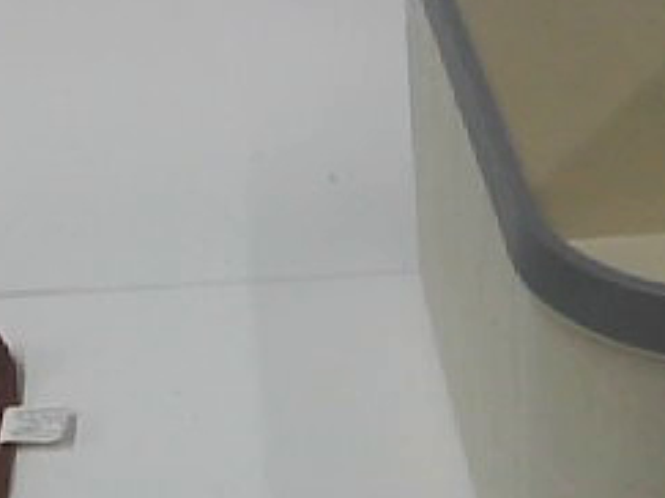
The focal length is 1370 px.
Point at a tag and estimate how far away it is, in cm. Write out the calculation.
Position in the image: (34, 430)
Endpoints: (1, 426), (72, 426)
Span in the image = 72 − 1 = 71 px
Real span ≈ 3.1 cm
Depth = focal length × real span / span in the image = 1370 × 3.1 / 71 = 59.8 cm
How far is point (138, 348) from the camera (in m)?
0.623
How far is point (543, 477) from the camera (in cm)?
38.1
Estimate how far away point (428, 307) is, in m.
0.631
